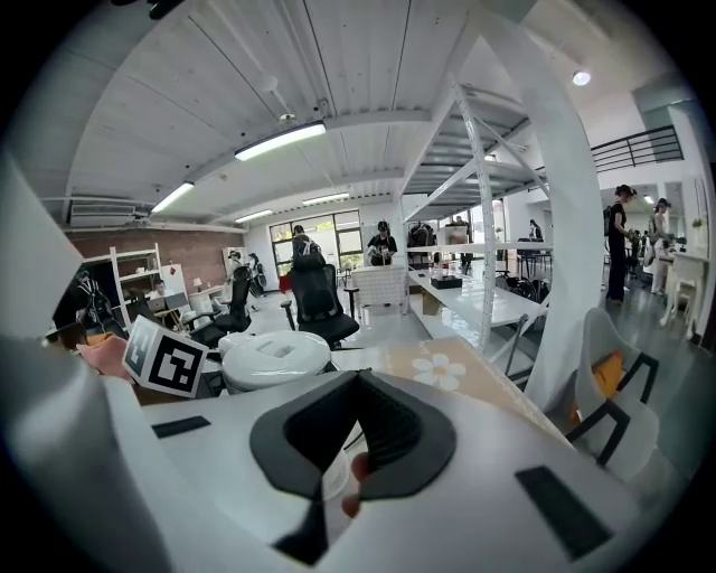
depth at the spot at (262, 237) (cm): 458
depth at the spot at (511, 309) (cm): 87
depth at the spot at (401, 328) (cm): 222
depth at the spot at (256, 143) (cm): 145
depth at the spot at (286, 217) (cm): 453
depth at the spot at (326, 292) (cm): 174
